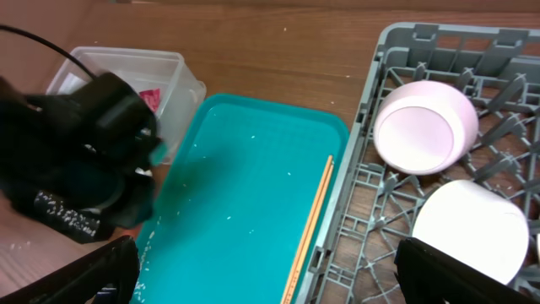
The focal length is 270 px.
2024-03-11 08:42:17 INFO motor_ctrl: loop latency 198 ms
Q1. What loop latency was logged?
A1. The logged loop latency was 198 ms.

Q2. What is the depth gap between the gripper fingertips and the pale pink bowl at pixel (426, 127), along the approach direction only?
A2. 21.9 centimetres.

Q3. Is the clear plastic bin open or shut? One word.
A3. Open

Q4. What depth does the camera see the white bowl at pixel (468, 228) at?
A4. 25.8 centimetres.

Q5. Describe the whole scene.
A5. A teal tray lies on a brown wooden surface with a pair of wooden sticks along its right side. To the right is a grey rack holding a pale pink round item and a white one, and at the upper left is a clear plastic bin. A blurry black device with a cable is at the left, and dark gripper fingers show at the bottom corners.

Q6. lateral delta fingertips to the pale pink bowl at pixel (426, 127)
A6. Right: 17.7 centimetres.

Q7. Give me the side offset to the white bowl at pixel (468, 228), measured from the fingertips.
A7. Right: 19.1 centimetres.

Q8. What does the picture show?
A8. It shows a teal tray with wooden sticks beside a grey dish rack on a wooden surface, seen from a gripper's camera.

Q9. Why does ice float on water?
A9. Ice floats because it is less dense than liquid water.

